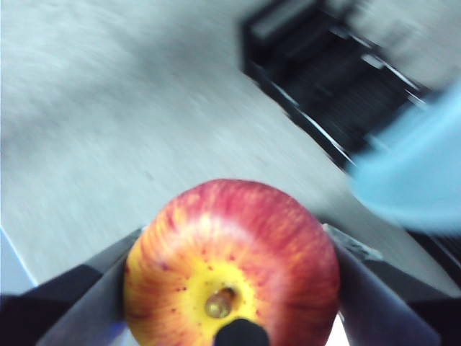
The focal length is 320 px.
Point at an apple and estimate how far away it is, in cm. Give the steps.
Location: (233, 250)
Edges: (126, 262), (337, 262)
Span in the image = 337 - 126 = 211 px
Physical span ≈ 6.3 cm
Distance from the camera = focal length * physical span / span in the image = 320 * 6.3 / 211 = 9.6 cm
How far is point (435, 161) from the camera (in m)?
0.236
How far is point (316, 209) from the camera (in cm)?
32.7
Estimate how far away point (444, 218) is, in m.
0.190
